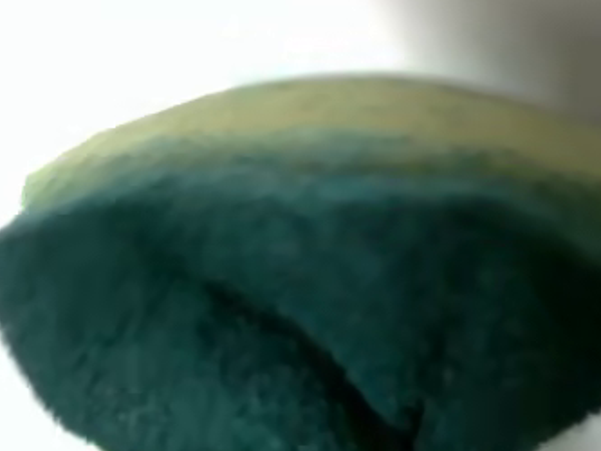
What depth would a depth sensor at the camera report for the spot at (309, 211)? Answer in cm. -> 8.3
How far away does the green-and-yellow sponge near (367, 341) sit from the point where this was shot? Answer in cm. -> 8.5
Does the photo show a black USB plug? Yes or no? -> no
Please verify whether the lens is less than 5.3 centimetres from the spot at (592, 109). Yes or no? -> no
